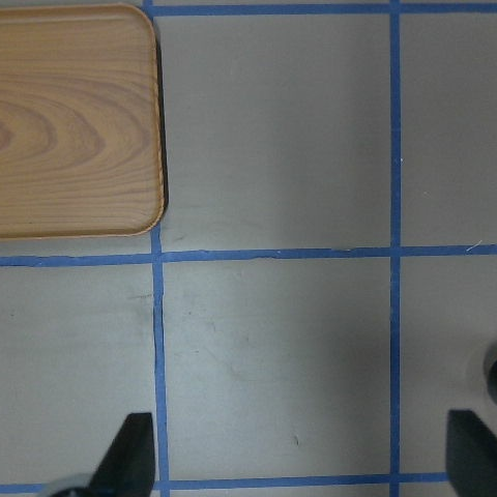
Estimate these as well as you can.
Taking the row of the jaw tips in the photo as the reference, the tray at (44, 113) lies above it.
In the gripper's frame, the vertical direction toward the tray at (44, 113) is up.
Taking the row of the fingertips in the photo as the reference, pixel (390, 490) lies below it.
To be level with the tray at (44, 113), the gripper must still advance 32.7cm.
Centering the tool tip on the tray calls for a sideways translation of 22.4cm to the left.
